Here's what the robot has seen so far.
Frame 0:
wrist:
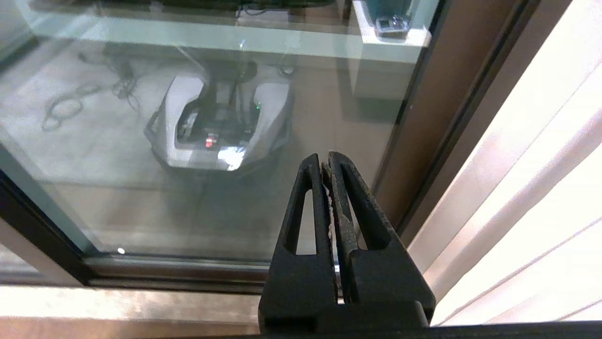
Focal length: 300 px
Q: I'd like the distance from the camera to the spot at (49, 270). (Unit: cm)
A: roughly 106.4 centimeters
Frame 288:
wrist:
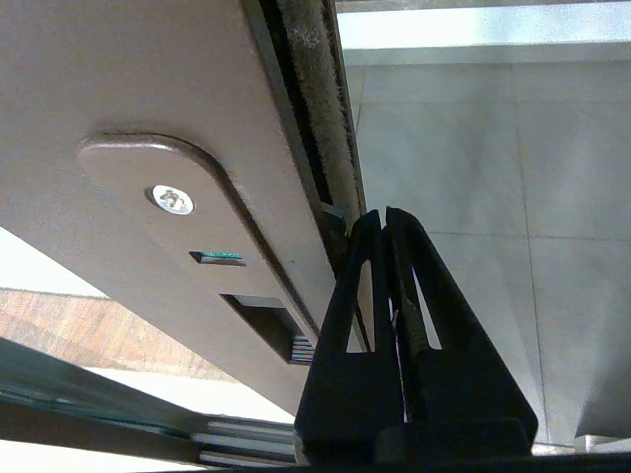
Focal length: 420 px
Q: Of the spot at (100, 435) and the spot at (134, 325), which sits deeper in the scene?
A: the spot at (134, 325)
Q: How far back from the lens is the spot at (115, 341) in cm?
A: roughly 123.3 centimeters
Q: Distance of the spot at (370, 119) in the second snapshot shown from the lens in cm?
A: roughly 151.9 centimeters
